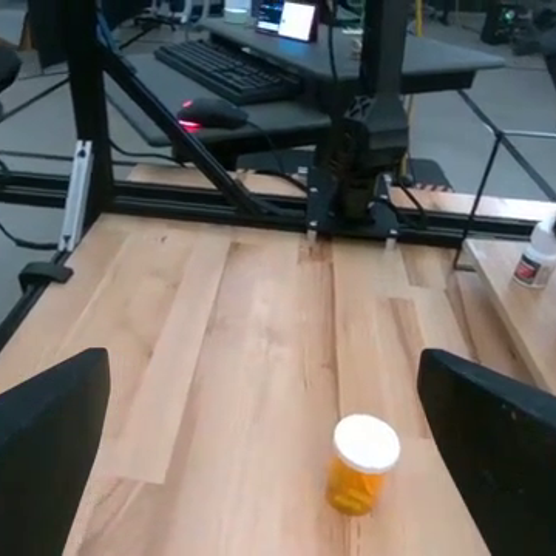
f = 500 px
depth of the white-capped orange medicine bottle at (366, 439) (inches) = 13.8
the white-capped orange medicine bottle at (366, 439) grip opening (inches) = 1.5
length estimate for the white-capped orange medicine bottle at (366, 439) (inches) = 3.0
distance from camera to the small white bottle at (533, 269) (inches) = 21.0
